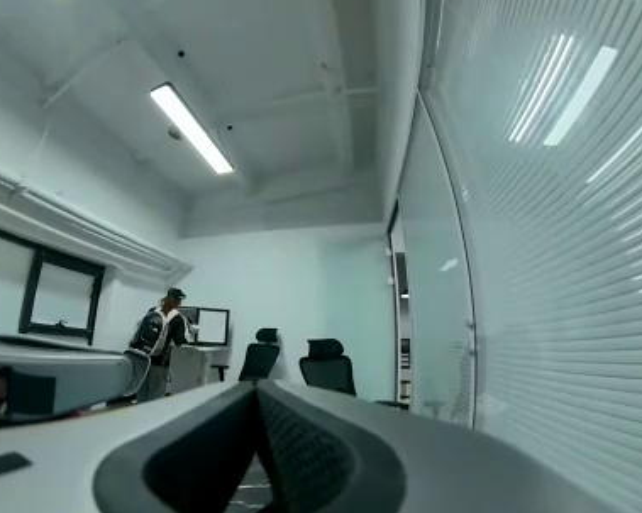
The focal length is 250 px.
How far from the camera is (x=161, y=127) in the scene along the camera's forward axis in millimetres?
2518

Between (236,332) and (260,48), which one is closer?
(260,48)

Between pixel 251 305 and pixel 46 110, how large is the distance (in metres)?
3.443

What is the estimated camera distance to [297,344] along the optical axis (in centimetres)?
305.4

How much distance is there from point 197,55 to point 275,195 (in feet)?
7.296

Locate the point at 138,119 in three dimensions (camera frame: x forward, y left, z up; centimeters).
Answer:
(230.2, 210.9, 169.7)

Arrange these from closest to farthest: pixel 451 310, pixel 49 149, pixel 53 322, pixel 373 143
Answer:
1. pixel 451 310
2. pixel 49 149
3. pixel 53 322
4. pixel 373 143

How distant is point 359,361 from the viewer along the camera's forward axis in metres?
2.917

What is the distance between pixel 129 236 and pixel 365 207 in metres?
3.006

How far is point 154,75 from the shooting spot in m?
1.864

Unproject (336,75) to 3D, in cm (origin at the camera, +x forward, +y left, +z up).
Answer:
(220.3, -22.2, 174.2)

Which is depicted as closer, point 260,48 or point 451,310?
point 451,310

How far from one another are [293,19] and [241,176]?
84.31 inches

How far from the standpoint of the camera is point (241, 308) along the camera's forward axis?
3281 mm

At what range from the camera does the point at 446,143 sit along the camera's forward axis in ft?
3.733

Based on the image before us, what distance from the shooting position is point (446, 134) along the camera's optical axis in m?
1.124

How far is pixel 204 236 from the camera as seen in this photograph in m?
3.728

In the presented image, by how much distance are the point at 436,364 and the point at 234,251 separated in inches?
117.63

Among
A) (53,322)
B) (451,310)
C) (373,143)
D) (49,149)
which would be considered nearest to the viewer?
(451,310)

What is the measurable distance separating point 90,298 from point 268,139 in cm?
321.7

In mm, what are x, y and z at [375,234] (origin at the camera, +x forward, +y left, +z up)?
(3358, -704, 282)

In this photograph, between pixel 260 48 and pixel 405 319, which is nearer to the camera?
pixel 260 48

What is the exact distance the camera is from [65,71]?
4.369 feet
